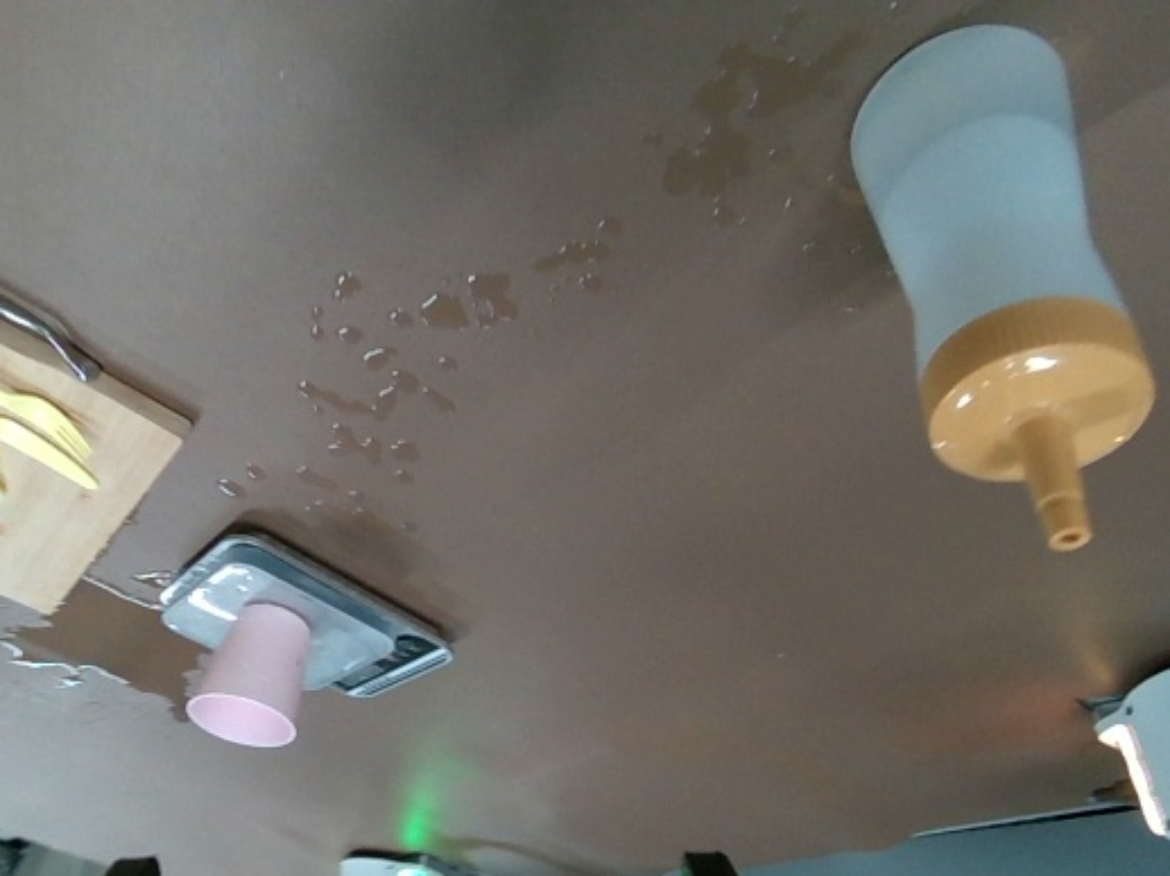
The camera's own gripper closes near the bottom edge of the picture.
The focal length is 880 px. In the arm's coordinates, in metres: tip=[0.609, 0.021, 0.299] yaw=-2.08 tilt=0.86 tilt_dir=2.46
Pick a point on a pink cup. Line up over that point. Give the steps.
Pink cup: at (247, 696)
Going straight down, the gripper lands at: (600, 65)
Offset right in the picture ≈ -0.182 m
Offset up in the picture ≈ -0.365 m
Picture right, in the arm's axes = (cos(yaw), sin(yaw)) = (cos(-2.08), sin(-2.08)) = (-0.487, -0.873)
Picture up, in the arm's axes = (-sin(yaw), cos(yaw)) = (0.873, -0.487)
Move = offset right * picture right + offset up * picture up = -0.182 * (-0.487, -0.873) + (-0.365) * (0.873, -0.487) = (-0.230, 0.337) m
Target = tip + move = (0.609, 0.021) + (-0.230, 0.337) = (0.379, 0.358) m
Length of the move = sqrt((-0.230)^2 + 0.337^2) = 0.408 m
Lined up before the move (within 0.02 m)? 0.408 >= 0.02, so no
